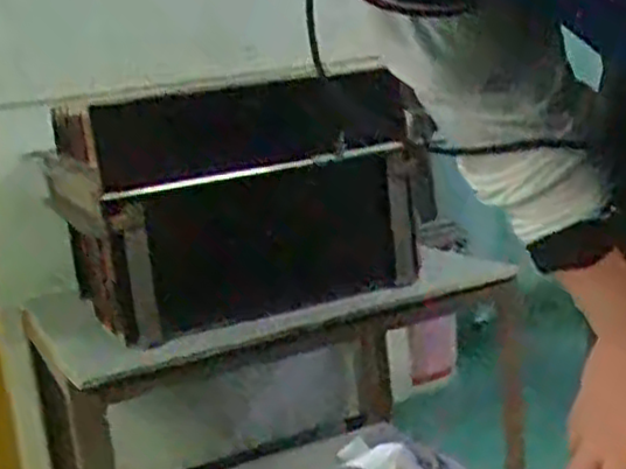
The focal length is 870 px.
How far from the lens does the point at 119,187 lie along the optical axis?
102.6 centimetres

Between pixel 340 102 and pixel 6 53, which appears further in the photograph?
pixel 340 102

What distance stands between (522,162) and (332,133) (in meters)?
0.581

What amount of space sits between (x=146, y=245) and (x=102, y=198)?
0.287 feet

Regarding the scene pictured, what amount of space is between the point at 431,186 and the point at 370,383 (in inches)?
28.84

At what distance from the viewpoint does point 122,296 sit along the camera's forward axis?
102.8 cm

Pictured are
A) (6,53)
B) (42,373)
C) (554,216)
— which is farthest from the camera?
(42,373)

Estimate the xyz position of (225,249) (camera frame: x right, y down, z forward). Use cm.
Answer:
(-11.8, 2.0, 117.1)

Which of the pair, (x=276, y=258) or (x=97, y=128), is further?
(x=276, y=258)

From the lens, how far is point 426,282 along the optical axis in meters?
1.242

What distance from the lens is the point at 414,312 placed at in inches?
49.73

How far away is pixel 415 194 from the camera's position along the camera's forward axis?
1.197 meters

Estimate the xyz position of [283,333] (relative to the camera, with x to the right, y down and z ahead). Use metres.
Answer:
(-0.040, 0.131, 1.150)

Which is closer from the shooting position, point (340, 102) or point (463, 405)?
point (340, 102)

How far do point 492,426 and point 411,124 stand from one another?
1.821 ft

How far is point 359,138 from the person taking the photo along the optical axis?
112.0 cm

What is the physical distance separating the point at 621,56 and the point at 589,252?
12.0cm

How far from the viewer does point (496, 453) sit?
4.583 feet

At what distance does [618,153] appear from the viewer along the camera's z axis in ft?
1.745

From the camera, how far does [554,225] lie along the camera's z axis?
1.772 ft

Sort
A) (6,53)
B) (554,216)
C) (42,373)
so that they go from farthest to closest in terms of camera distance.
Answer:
(42,373)
(6,53)
(554,216)

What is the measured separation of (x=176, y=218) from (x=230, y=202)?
3.72 inches

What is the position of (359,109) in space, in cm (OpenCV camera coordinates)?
(5.9, -16.1, 111.8)
